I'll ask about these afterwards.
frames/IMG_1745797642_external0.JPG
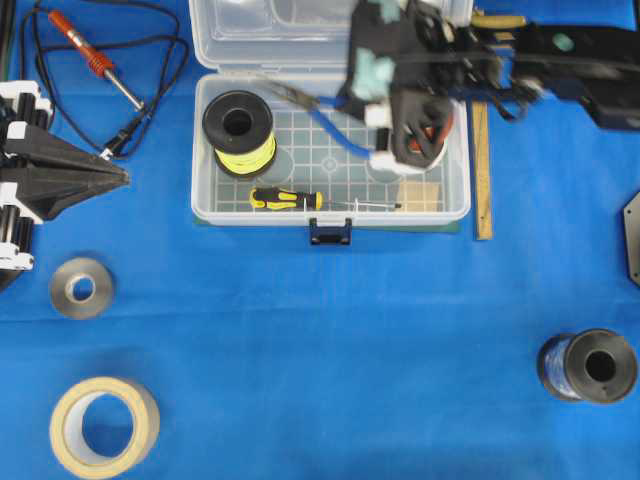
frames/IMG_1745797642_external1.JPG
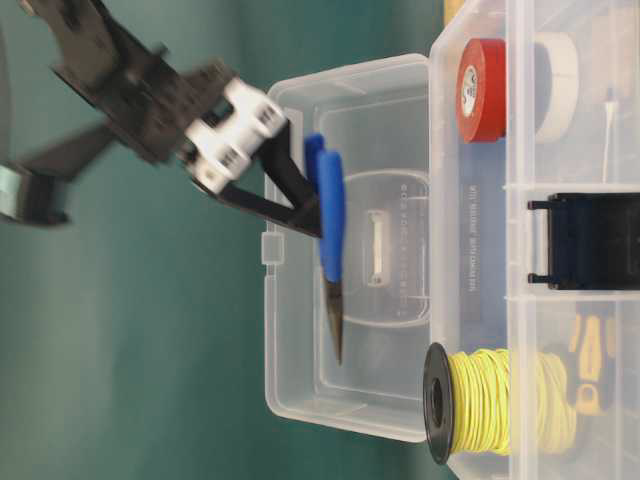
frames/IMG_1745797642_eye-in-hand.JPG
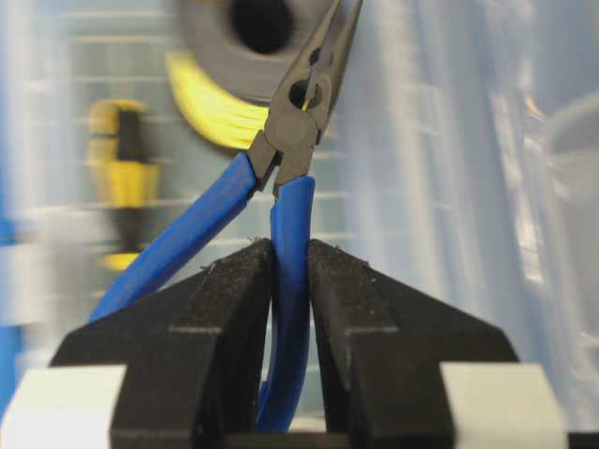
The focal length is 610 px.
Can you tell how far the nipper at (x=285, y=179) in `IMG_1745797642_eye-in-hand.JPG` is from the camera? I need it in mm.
142 millimeters
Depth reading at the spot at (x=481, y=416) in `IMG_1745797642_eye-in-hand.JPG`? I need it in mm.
77 millimeters
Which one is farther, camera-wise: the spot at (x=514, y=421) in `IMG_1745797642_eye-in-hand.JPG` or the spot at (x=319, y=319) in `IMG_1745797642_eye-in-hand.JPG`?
the spot at (x=319, y=319) in `IMG_1745797642_eye-in-hand.JPG`
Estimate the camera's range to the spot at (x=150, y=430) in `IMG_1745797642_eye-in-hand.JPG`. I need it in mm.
77 millimeters
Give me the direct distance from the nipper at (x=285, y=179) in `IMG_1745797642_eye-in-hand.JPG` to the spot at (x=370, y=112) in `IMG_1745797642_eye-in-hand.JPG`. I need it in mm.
235 millimeters
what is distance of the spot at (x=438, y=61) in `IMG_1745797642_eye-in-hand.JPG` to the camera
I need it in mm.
372 millimeters
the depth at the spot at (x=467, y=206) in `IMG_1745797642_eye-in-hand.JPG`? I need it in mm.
365 millimeters
